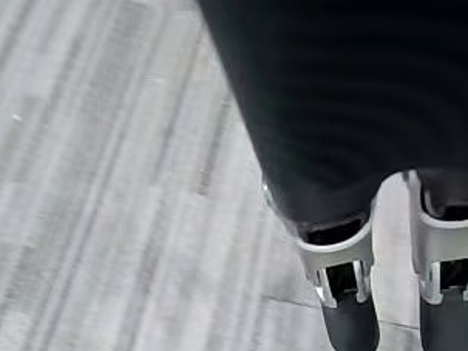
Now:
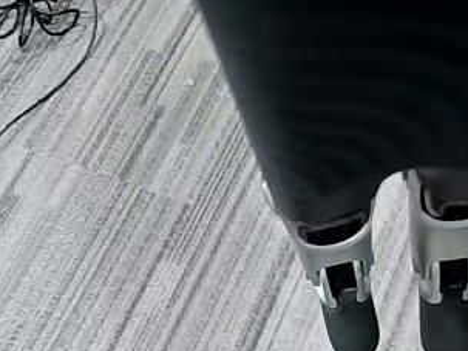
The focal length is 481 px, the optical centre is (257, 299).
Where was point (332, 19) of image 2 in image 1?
on the gripper
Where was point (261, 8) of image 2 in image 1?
on the gripper
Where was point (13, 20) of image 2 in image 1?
out of view
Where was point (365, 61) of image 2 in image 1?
on the gripper
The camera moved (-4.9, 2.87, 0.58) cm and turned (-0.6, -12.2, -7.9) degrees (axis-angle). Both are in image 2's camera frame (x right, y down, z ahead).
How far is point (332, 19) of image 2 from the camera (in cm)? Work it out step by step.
In image 1: it moves with the camera, so can't triangulate
Depth ≈ 4.8 cm
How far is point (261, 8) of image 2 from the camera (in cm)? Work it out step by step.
In image 1: it moves with the camera, so can't triangulate
Depth ≈ 4.7 cm
